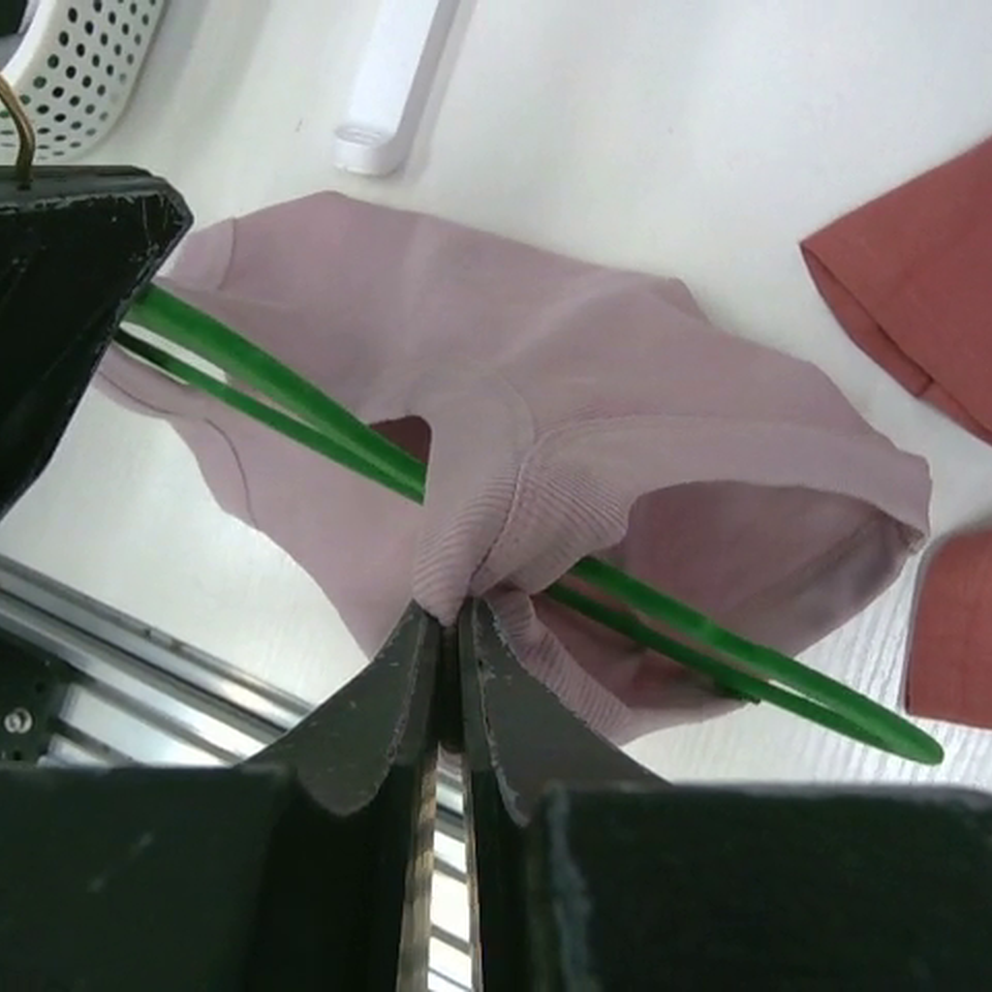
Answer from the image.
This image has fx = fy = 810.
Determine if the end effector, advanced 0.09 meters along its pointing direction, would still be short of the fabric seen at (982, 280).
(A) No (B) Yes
(B) Yes
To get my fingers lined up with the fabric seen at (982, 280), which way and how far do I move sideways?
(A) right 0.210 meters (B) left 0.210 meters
(A) right 0.210 meters
